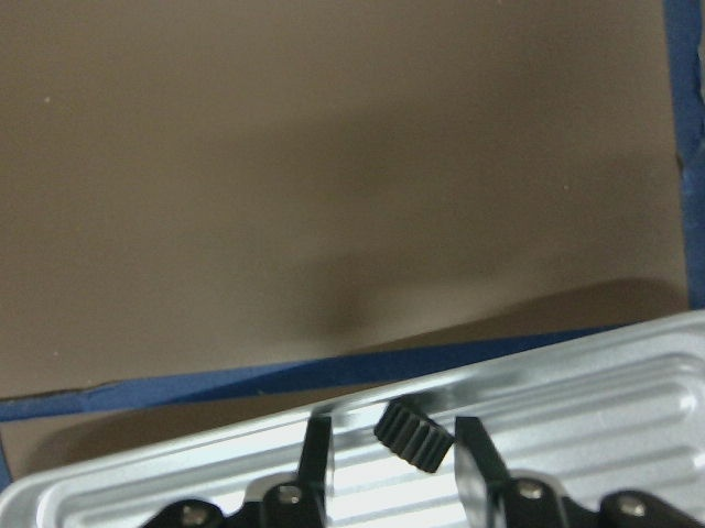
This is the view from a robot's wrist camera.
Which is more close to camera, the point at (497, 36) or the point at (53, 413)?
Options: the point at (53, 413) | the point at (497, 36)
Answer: the point at (497, 36)
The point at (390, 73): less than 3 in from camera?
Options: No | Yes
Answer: No
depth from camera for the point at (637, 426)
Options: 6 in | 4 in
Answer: 6 in
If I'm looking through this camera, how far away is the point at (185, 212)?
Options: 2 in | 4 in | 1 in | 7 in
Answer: 7 in
